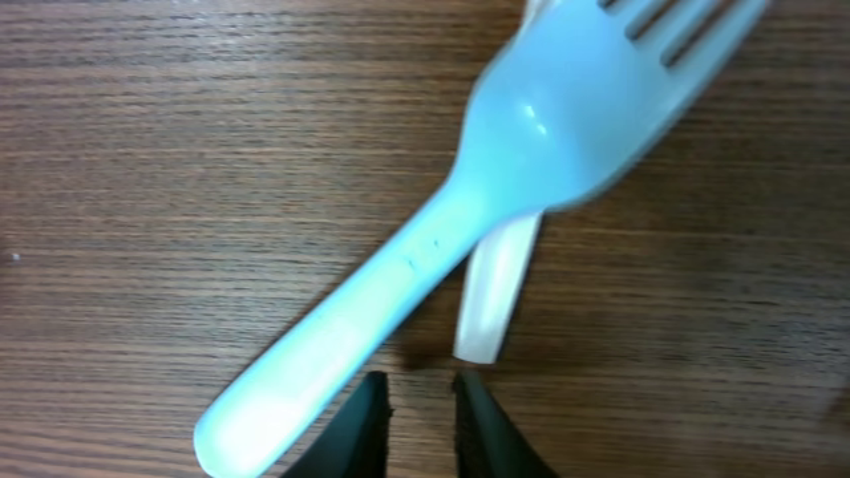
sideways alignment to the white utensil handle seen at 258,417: left: 4 centimetres
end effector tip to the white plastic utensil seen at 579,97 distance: 7 centimetres
